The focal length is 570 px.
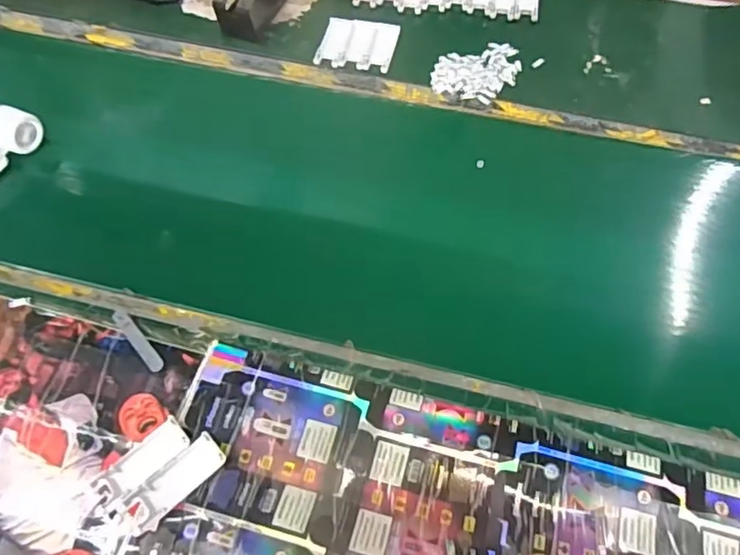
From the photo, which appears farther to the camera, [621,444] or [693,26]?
[693,26]

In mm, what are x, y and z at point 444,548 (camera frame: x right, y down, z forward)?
(76, 263, 565)

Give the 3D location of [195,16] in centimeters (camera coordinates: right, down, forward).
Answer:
(-28.9, -44.0, 94.8)

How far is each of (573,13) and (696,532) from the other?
77.6cm

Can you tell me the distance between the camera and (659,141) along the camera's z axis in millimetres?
781

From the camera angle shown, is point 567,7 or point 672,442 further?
point 567,7

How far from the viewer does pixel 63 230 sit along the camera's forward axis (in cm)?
96.6

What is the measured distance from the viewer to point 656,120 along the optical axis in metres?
0.801

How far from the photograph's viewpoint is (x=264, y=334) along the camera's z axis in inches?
27.35

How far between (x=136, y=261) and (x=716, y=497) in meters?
0.908

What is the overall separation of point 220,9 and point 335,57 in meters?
0.196

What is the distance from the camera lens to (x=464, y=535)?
569 millimetres

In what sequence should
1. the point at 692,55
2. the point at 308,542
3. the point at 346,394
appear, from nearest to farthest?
the point at 308,542 → the point at 346,394 → the point at 692,55

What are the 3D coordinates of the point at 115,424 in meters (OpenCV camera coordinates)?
(-0.271, 0.156, 0.640)

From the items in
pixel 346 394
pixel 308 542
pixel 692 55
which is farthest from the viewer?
pixel 692 55

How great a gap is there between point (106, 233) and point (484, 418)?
720 mm

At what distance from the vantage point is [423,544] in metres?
0.567

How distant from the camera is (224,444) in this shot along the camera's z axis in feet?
2.032

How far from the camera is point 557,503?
57.3 cm

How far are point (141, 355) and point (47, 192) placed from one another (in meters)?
0.436

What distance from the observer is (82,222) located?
974 mm

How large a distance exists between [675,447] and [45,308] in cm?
73.7

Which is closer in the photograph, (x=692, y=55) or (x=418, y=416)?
(x=418, y=416)
